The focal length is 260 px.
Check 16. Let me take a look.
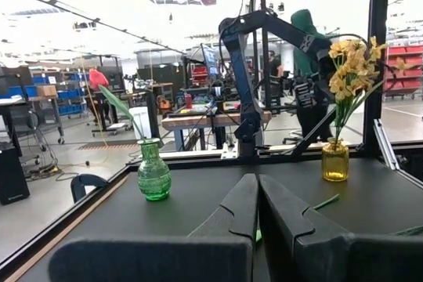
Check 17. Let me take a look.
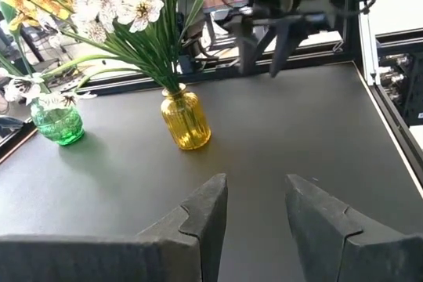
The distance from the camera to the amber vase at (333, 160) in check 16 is 59.0 centimeters.
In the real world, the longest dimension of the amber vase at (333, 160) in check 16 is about 10.1 centimeters.
